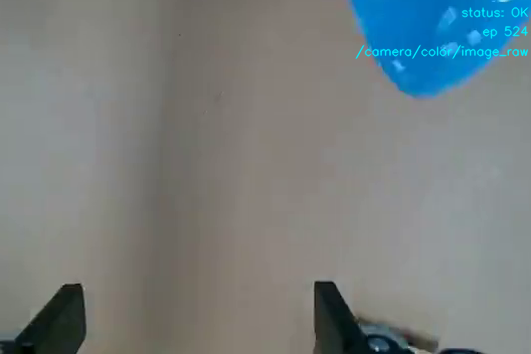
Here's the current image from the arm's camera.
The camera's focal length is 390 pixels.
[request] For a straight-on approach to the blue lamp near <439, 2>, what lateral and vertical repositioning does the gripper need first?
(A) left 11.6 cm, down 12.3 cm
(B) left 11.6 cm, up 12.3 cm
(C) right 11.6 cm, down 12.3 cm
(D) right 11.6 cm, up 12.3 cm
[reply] (D)
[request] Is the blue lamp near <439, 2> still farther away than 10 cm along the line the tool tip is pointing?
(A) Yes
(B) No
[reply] (B)
